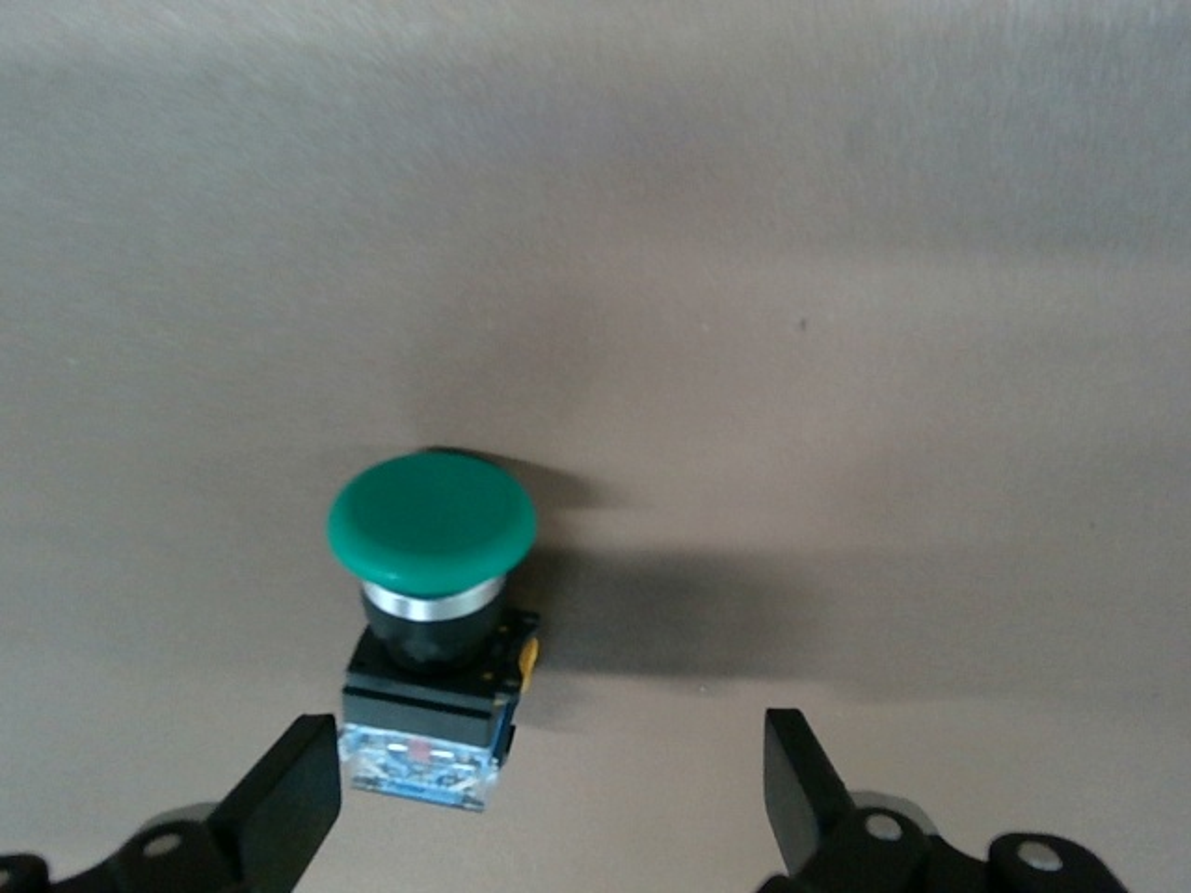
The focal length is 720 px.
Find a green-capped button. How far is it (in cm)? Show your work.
Pixel: (428, 525)
Endpoints: (334, 552), (527, 496)
Apparent size = √((527 - 334)² + (552 - 496)²) = 201 px
Physical size ≈ 3.7 cm
Depth = focal length · physical size / apparent size = 720 · 3.7 / 201 = 13.3 cm
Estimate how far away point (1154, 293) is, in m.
0.121
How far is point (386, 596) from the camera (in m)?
0.133
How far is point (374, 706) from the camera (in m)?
0.149
